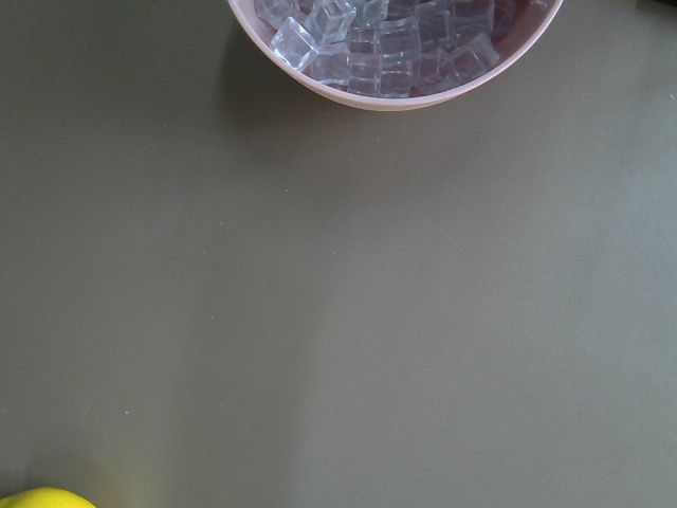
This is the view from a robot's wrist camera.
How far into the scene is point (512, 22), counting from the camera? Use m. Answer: The depth is 0.30 m.
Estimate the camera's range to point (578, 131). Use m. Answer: I'd say 0.36 m.
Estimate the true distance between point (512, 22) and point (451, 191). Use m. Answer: The distance is about 0.12 m.
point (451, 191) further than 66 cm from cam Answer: No.
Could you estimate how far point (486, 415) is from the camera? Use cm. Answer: That's 36 cm.
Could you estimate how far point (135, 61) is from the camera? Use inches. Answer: It's roughly 14 in from the lens.
